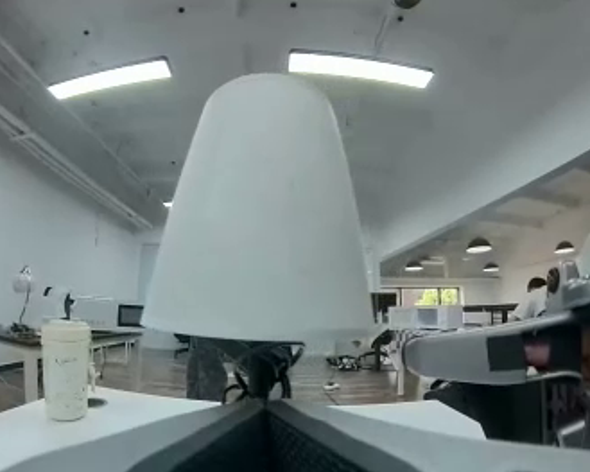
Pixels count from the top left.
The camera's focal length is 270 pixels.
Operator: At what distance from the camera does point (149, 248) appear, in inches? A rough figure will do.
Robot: The depth is 207 inches.
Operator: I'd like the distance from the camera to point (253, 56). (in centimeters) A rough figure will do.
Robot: I'd say 269 centimeters.
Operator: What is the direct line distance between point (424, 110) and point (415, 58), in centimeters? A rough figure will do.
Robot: Around 95 centimeters, point to point.
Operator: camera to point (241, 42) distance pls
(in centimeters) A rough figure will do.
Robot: It's roughly 249 centimeters from the lens.
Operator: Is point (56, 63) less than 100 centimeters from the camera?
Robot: no
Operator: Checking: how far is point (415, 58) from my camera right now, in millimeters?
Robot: 2678 millimeters.
